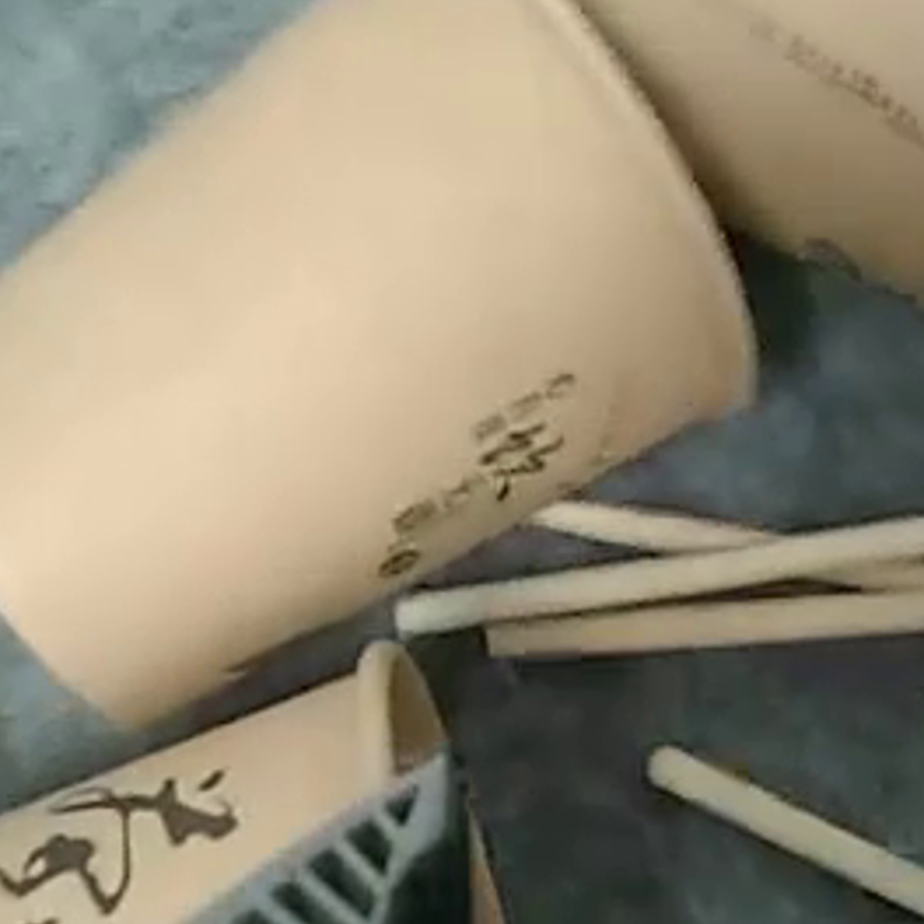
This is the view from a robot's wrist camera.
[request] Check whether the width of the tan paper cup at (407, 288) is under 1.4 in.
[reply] no
